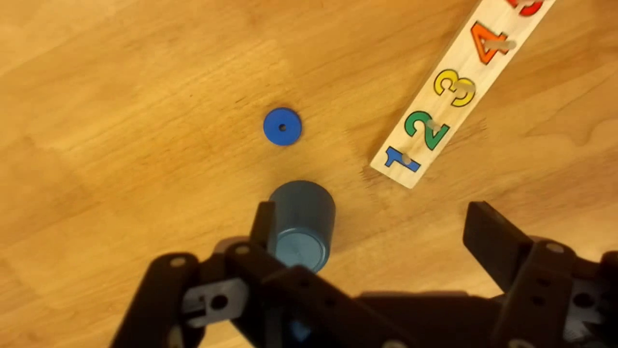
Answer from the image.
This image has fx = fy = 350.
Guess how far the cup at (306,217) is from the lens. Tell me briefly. The cup at (306,217) sits 334 mm from the camera.
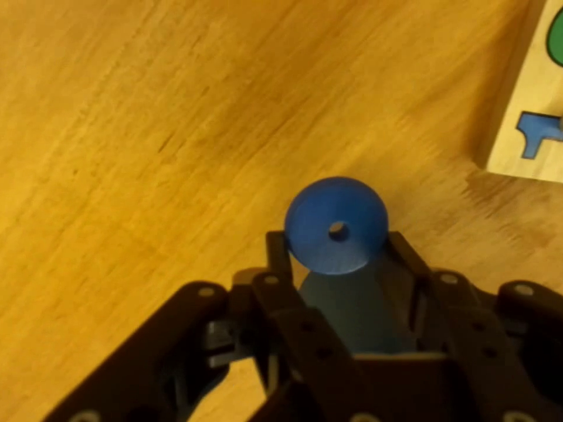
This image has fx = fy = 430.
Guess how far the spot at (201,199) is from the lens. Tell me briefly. The spot at (201,199) sits 211 mm from the camera.
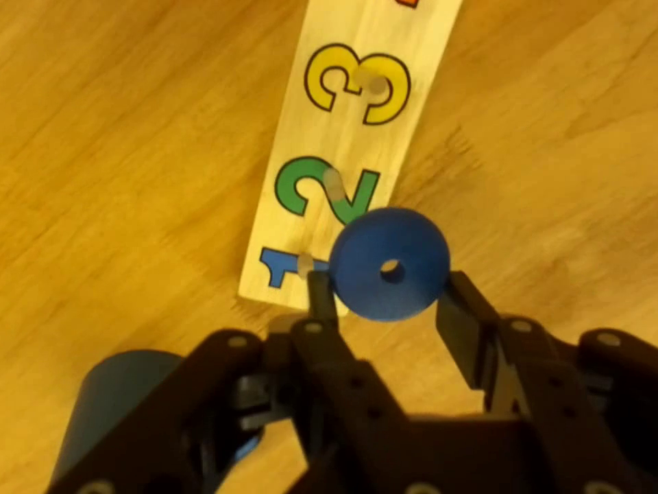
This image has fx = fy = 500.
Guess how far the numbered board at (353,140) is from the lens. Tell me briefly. The numbered board at (353,140) sits 215 mm from the camera.
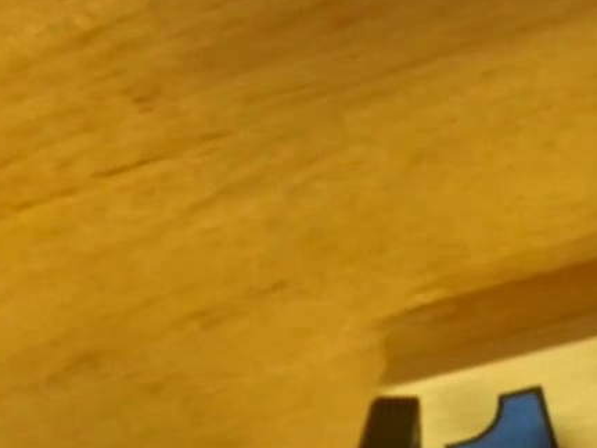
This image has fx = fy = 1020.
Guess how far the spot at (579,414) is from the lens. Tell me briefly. The spot at (579,414) sits 167 mm from the camera.
